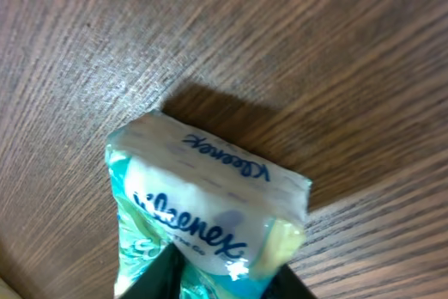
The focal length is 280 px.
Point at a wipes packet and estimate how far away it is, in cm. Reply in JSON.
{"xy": [210, 200], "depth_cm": 6.5}
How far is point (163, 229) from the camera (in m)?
0.07
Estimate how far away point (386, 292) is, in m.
0.10
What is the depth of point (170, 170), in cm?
6.8
